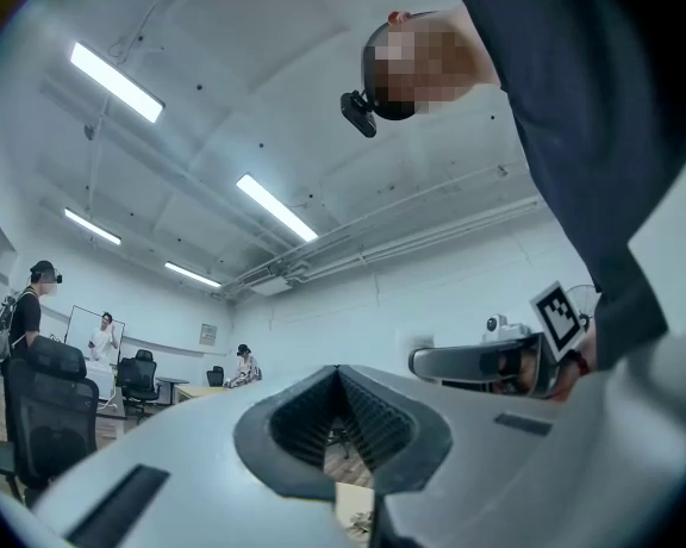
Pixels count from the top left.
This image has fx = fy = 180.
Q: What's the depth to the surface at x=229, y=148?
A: About 1.934 metres.
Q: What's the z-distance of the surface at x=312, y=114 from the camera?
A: About 1.806 metres.
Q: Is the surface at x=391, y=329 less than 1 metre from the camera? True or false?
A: False.
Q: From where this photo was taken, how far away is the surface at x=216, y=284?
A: About 3.483 metres.
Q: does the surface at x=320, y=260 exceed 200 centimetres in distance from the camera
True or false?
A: True.
